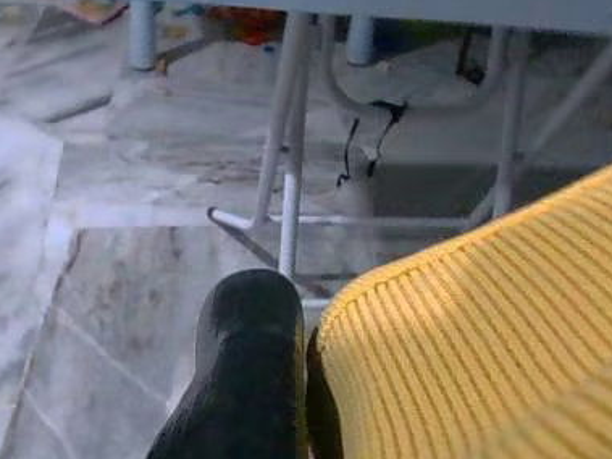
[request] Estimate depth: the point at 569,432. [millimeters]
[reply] 65 millimeters.
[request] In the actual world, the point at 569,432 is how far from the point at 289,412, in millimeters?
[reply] 28 millimeters.
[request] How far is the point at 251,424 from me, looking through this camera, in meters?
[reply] 0.063 meters.
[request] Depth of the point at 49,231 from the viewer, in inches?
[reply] 46.8 inches.
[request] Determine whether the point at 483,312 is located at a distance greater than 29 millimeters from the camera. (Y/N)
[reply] Y.
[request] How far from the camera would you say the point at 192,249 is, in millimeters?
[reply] 1200 millimeters.
